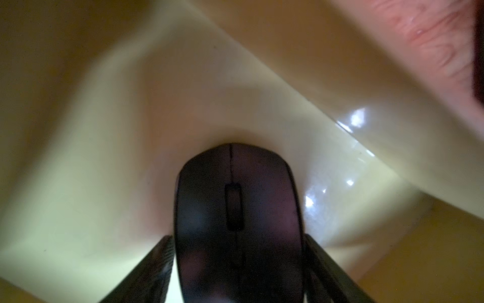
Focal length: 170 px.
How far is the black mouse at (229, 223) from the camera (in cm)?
8.0
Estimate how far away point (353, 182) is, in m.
0.09
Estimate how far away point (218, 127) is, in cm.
8.9
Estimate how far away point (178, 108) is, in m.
0.09
